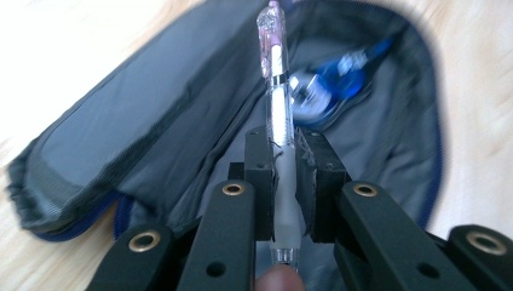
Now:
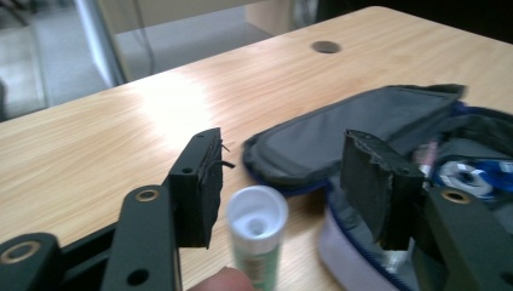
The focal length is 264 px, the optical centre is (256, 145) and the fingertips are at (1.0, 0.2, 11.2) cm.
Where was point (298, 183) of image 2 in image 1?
[70, 220]
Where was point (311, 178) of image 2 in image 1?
[83, 204]
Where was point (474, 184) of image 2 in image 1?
[311, 102]
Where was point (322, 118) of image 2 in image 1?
[119, 80]
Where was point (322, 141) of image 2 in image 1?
[109, 124]
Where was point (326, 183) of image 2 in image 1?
[116, 196]
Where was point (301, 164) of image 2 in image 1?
[75, 181]
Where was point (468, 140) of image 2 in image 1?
[310, 39]
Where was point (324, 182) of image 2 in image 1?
[113, 196]
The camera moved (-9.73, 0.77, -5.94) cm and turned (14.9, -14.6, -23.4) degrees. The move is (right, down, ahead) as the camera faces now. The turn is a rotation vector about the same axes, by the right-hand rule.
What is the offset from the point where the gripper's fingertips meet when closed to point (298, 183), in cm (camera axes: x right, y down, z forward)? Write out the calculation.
Match in image 1: (70, 220)
Lens distortion: small
Corrected for the turn = (70, 220) rotated by (-14.9, 14.6, 23.4) degrees = (121, 218)
Disparity in x = 121 - 298 = -177 px
Pixels from centre = 121 - 256 = -135 px
Depth = (focal length × move right - pixels from centre × move ahead) / disparity = (264 × (-9.73) - (-135) × (-5.94)) / (-177) = (-2568.72 - 801.9) / (-177) = -3370.62 / (-177) = 19.0 cm
Right of the camera = (x - centre x) × depth / focal length = (298 - 256) × 19.0 / 264 = 3.0 cm
Down from the camera = (y - centre y) × depth / focal length = (183 - 145) × 19.0 / 264 = 2.7 cm
From the fingertips = (right, down, depth) - fingertips = (3.0, 2.7, 19.0) - (1.0, 0.2, 11.2) = (2.0, 2.5, 7.8) cm
Would closing now pinch that exact spot? no
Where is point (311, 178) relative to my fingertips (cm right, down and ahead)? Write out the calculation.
Match in image 1: (83, 204)
Lens distortion: small
Corrected for the turn = (83, 204) rotated by (-14.9, 14.6, 23.4) degrees = (138, 209)
Disparity in x = 138 - 311 = -173 px
Pixels from centre = 138 - 256 = -118 px
Depth = (focal length × move right - pixels from centre × move ahead) / disparity = (264 × (-9.73) - (-118) × (-5.94)) / (-173) = (-2568.72 - 700.92) / (-173) = -3269.64 / (-173) = 18.9 cm
Right of the camera = (x - centre x) × depth / focal length = (311 - 256) × 18.9 / 264 = 3.9 cm
Down from the camera = (y - centre y) × depth / focal length = (178 - 145) × 18.9 / 264 = 2.4 cm
From the fingertips = (right, down, depth) - fingertips = (3.9, 2.4, 18.9) - (1.0, 0.2, 11.2) = (2.9, 2.2, 7.7) cm
Would closing now pinch that exact spot? no
